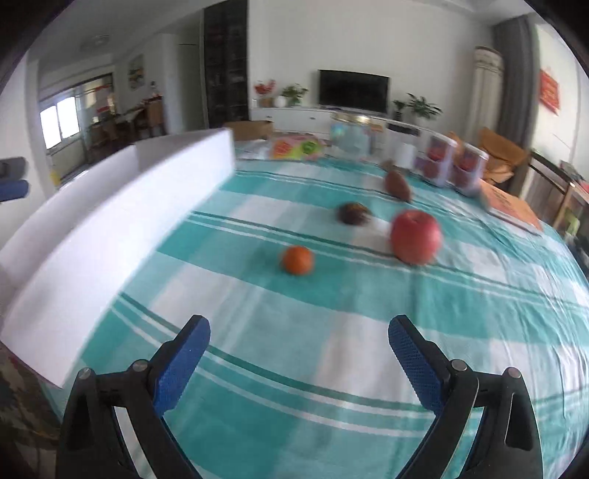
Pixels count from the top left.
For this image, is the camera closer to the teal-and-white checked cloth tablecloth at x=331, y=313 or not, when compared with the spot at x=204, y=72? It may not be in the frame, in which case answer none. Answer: yes
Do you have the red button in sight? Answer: no
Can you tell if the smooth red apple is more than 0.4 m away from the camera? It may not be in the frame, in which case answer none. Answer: no
